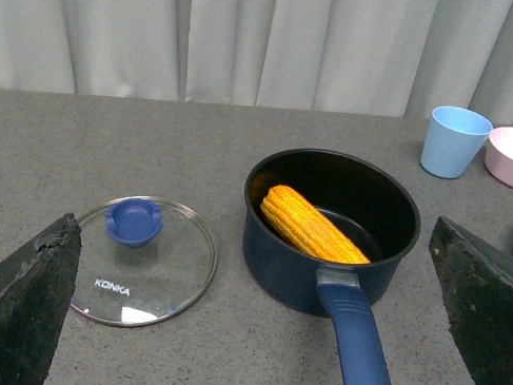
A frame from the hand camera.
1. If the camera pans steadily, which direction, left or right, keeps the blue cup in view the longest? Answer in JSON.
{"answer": "right"}
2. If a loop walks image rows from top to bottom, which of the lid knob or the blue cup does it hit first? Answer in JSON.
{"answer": "the blue cup"}
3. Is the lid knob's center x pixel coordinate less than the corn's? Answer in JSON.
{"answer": "yes"}
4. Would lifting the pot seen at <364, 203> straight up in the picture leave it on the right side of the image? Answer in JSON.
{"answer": "yes"}
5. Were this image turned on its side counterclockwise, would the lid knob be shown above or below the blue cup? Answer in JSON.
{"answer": "below"}
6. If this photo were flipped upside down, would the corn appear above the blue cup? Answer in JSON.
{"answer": "yes"}
